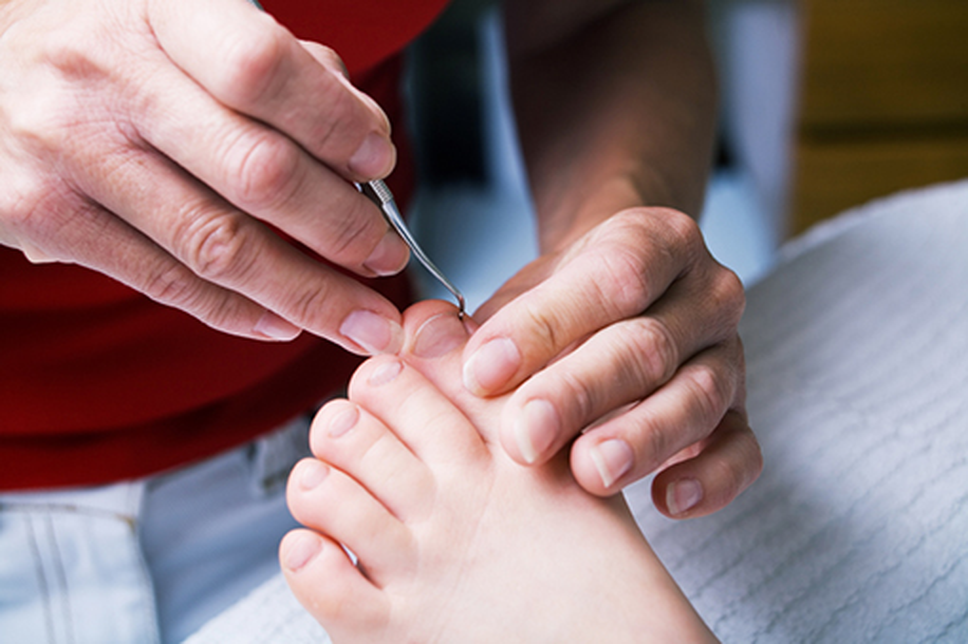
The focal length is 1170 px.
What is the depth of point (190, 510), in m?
0.361
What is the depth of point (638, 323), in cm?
27.8
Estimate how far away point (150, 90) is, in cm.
23.8
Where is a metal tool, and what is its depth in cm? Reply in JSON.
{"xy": [401, 228], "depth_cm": 27.6}
